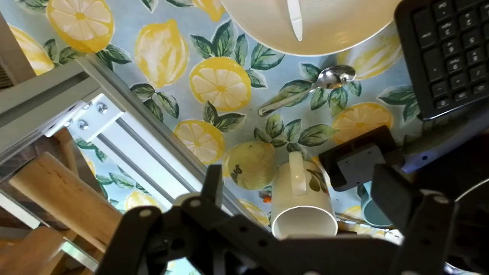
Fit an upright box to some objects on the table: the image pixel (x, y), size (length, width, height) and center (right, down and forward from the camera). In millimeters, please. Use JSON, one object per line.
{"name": "metal spoon", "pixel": [336, 76], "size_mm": [125, 25, 24], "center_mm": [72, -56, 348]}

